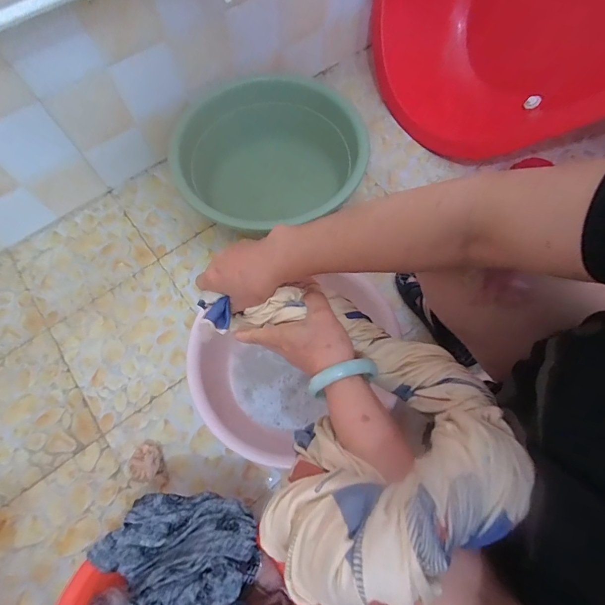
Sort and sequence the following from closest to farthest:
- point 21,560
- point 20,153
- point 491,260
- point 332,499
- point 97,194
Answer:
point 332,499
point 491,260
point 21,560
point 20,153
point 97,194

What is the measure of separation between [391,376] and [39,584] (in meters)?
0.766

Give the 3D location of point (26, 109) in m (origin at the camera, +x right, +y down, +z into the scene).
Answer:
(-0.535, -0.373, 0.689)

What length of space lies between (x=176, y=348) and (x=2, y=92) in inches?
22.38

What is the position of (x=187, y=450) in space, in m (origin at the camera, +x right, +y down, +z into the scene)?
(-0.231, 0.298, 0.717)

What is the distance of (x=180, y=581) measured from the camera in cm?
51.2

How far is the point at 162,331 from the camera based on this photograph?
0.812 meters

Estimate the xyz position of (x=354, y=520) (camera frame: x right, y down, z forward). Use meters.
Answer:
(0.035, 0.146, 0.239)

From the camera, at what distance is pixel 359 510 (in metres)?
0.245

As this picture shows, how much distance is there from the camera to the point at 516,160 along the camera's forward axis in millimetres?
975

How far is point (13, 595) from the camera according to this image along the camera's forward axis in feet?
2.111

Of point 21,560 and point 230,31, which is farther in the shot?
point 230,31

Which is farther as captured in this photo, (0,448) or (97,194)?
(97,194)

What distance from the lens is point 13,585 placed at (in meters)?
0.650

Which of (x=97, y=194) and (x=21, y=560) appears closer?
(x=21, y=560)

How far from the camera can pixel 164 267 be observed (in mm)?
873

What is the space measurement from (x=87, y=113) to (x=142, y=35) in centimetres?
20.0

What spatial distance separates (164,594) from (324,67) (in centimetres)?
124.9

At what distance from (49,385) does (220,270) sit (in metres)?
0.617

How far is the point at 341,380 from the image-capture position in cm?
33.9

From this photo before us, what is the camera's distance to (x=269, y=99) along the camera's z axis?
876mm

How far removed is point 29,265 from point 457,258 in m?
0.975

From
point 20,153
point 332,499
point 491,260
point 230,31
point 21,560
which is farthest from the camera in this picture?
point 230,31
